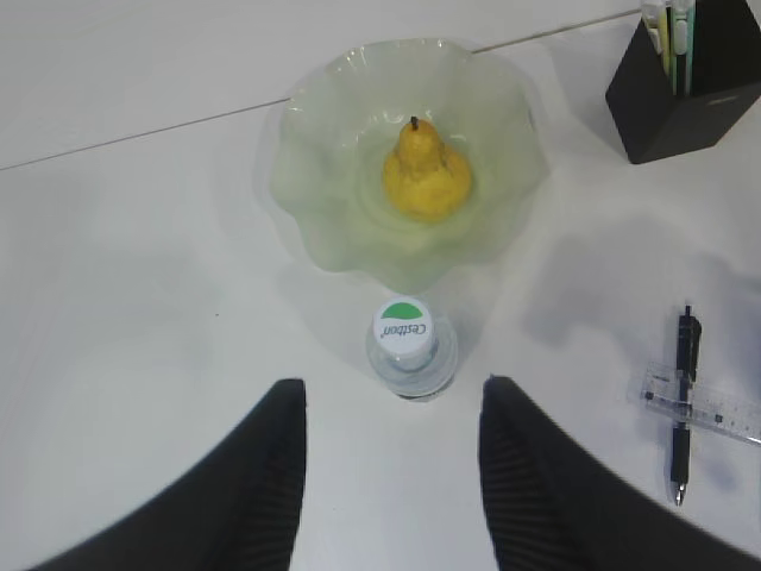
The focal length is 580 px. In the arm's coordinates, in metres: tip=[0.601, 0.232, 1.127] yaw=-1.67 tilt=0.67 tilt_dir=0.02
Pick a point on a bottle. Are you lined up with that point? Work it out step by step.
Bottle: pixel (410, 339)
Going straight down, the gripper lands at: (424, 439)
Error right in the picture ≈ -0.003 m
Error up in the picture ≈ 0.047 m
Picture right, in the arm's axes = (cos(yaw), sin(yaw)) = (cos(-1.67), sin(-1.67)) = (-0.099, -0.995)
Picture up, in the arm's axes = (-sin(yaw), cos(yaw)) = (0.995, -0.099)
Move = error right × picture right + error up × picture up = -0.003 × (-0.099, -0.995) + 0.047 × (0.995, -0.099) = (0.047, -0.002) m
New position = tip + move = (0.601, 0.232) + (0.047, -0.002) = (0.648, 0.230) m
Length of the move = √(0.047² + (-0.002)²) = 0.047 m
Lined up (within 0.02 m)? 0.047 ≥ 0.02, so no
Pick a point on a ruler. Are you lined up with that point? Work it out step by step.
Ruler: pixel (728, 415)
Going straight down, the gripper lands at: (424, 439)
Error right in the picture ≈ 0.226 m
Error up in the picture ≈ 0.020 m
Picture right, in the arm's axes = (cos(yaw), sin(yaw)) = (cos(-1.67), sin(-1.67)) = (-0.099, -0.995)
Picture up, in the arm's axes = (-sin(yaw), cos(yaw)) = (0.995, -0.099)
Move = error right × picture right + error up × picture up = 0.226 × (-0.099, -0.995) + 0.020 × (0.995, -0.099) = (-0.002, -0.227) m
New position = tip + move = (0.601, 0.232) + (-0.002, -0.227) = (0.599, 0.005) m
Length of the move = √((-0.002)² + (-0.227)²) = 0.227 m
Lined up (within 0.02 m)? 0.227 ≥ 0.02, so no
